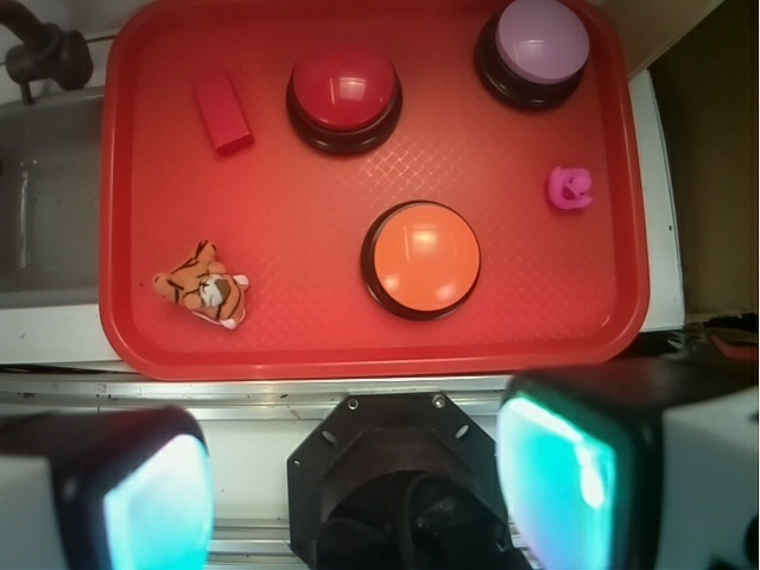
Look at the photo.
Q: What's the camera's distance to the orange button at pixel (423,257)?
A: approx. 9.8 inches
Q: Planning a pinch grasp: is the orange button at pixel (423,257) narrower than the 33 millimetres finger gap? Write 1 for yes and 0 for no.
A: 0
